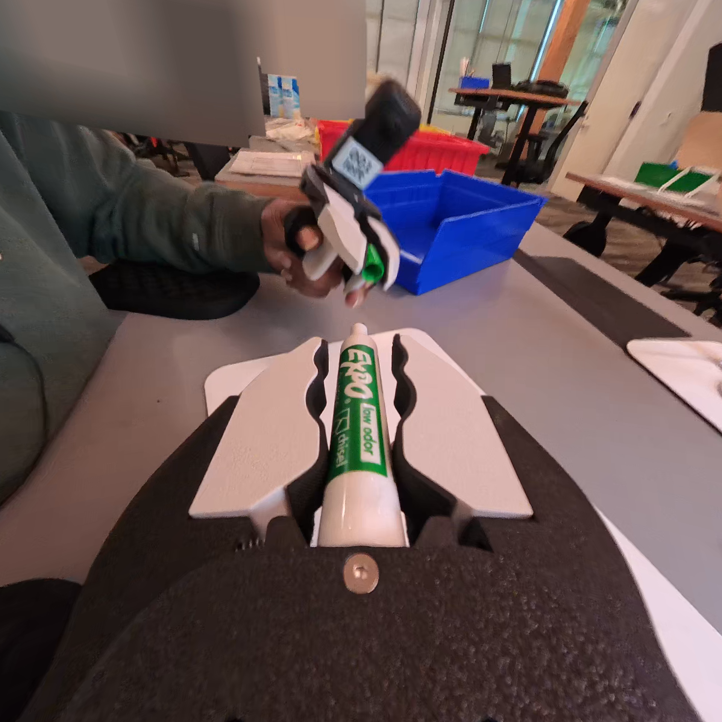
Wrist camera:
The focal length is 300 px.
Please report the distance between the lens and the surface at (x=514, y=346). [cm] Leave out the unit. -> 34.6
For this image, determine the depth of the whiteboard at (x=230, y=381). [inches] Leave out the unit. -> 10.3
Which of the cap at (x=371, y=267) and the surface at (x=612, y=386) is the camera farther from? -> surface at (x=612, y=386)
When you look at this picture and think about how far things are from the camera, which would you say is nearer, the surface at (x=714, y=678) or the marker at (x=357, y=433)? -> marker at (x=357, y=433)
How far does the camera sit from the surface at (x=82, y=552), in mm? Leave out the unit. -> 162
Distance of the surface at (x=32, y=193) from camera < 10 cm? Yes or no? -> no
